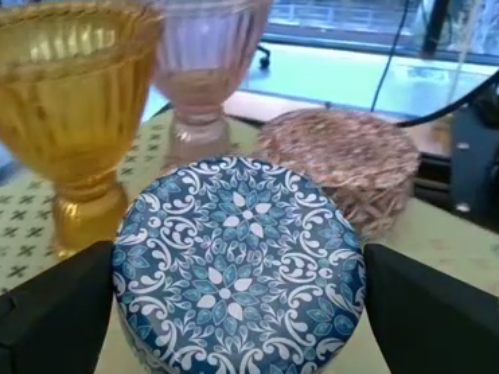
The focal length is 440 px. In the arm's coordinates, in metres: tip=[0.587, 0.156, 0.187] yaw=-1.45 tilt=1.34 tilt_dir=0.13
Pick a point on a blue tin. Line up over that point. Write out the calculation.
Blue tin: pixel (236, 275)
Where the gripper would land: (236, 261)
Offset right in the picture ≈ -0.001 m
Offset up in the picture ≈ -0.010 m
Picture right, in the arm's axes = (cos(yaw), sin(yaw)) = (cos(-1.45), sin(-1.45)) = (0.121, -0.993)
Picture up, in the arm's axes = (-sin(yaw), cos(yaw)) = (0.993, 0.121)
Move = offset right × picture right + offset up × picture up = -0.001 × (0.121, -0.993) + (-0.010) × (0.993, 0.121) = (-0.010, 0.000) m
New position = tip + move = (0.587, 0.156) + (-0.010, 0.000) = (0.577, 0.156) m
Length of the move = √((-0.010)² + 0.000²) = 0.010 m
Lined up to begin with (within 0.02 m)? 0.010 < 0.02, so yes
